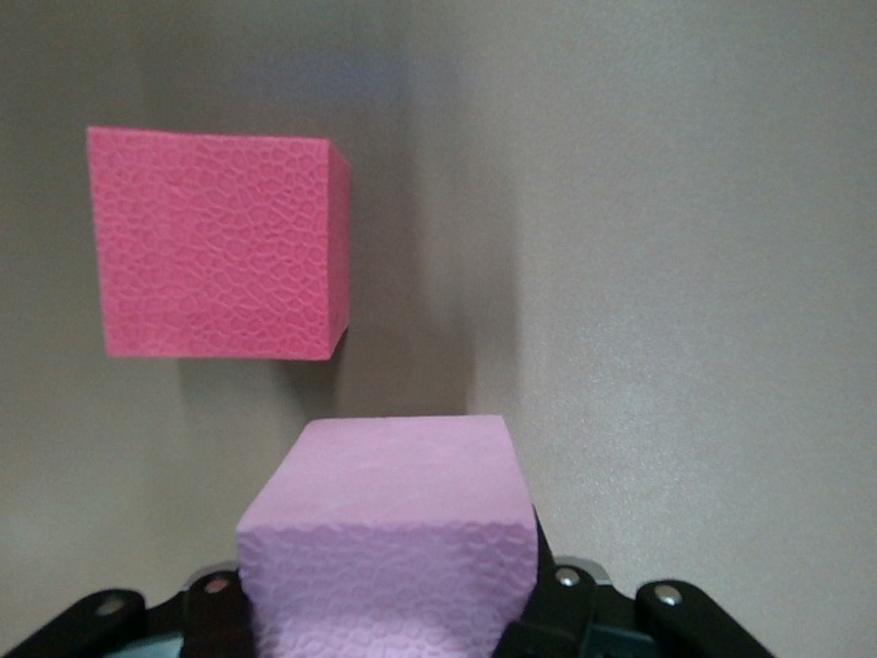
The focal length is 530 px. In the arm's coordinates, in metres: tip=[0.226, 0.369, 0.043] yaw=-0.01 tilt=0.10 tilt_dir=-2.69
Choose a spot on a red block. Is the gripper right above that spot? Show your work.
Red block: pixel (211, 240)
Where the gripper would land: (406, 524)
Offset right in the picture: about -0.048 m
Offset up in the picture: about 0.088 m
Picture right, in the arm's axes = (cos(yaw), sin(yaw)) = (cos(-0.01), sin(-0.01)) = (1.000, -0.010)
Picture up, in the arm's axes = (-sin(yaw), cos(yaw)) = (0.010, 1.000)
Move = offset right * picture right + offset up * picture up = -0.048 * (1.000, -0.010) + 0.088 * (0.010, 1.000) = (-0.047, 0.088) m
Goal = tip + move = (0.226, 0.369) + (-0.047, 0.088) = (0.179, 0.457) m
Length of the move = sqrt((-0.047)^2 + 0.088^2) = 0.100 m
Lined up (within 0.02 m)? 0.100 >= 0.02, so no
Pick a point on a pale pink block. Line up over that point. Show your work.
Pale pink block: pixel (389, 528)
Where the gripper would land: (406, 524)
Offset right in the picture: about 0.005 m, after correcting for the viewing angle (in raw pixels, the point is left of the landing spot)
Offset up in the picture: about 0.029 m
Picture right, in the arm's axes = (cos(yaw), sin(yaw)) = (cos(-0.01), sin(-0.01)) = (1.000, -0.010)
Picture up, in the arm's axes = (-sin(yaw), cos(yaw)) = (0.010, 1.000)
Move = offset right * picture right + offset up * picture up = 0.005 * (1.000, -0.010) + 0.029 * (0.010, 1.000) = (0.005, 0.029) m
Goal = tip + move = (0.226, 0.369) + (0.005, 0.029) = (0.231, 0.398) m
Length of the move = sqrt(0.005^2 + 0.029^2) = 0.029 m
Lined up before the move (within 0.02 m)? 0.029 >= 0.02, so no
